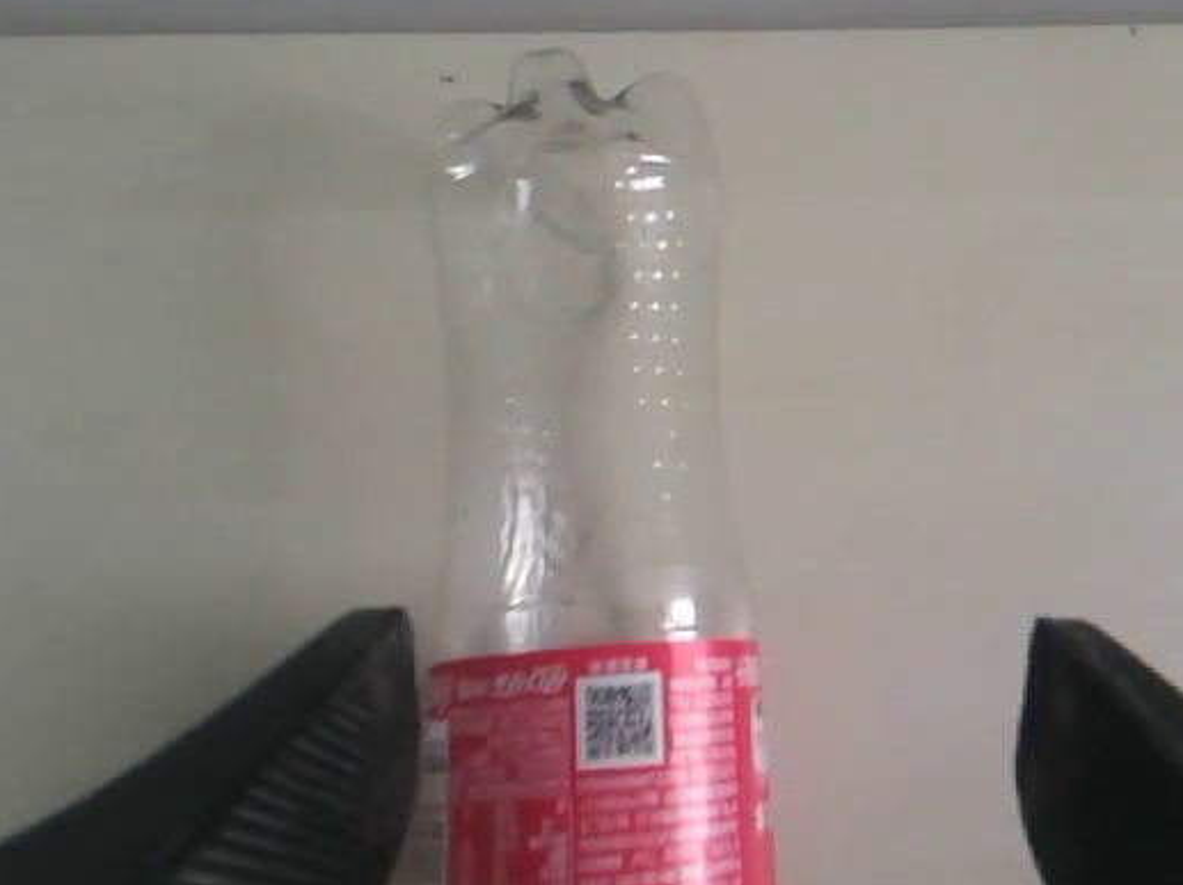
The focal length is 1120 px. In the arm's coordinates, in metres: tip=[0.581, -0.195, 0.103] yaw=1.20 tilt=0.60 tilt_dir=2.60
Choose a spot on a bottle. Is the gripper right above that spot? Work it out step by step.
Bottle: at (600, 854)
Spot straight below the gripper: (680, 683)
Gap right in the picture ≈ -0.013 m
Gap up in the picture ≈ -0.025 m
Picture right, in the arm's axes = (cos(yaw), sin(yaw)) = (cos(1.20), sin(1.20)) = (0.362, 0.932)
Picture up, in the arm's axes = (-sin(yaw), cos(yaw)) = (-0.932, 0.362)
Move = gap right × picture right + gap up × picture up = -0.013 × (0.362, 0.932) + (-0.025) × (-0.932, 0.362) = (0.019, -0.021) m
New position = tip + move = (0.581, -0.195) + (0.019, -0.021) = (0.600, -0.216) m
Length of the move = √(0.019² + (-0.021)²) = 0.028 m
Lined up (within 0.02 m)? 0.028 ≥ 0.02, so no
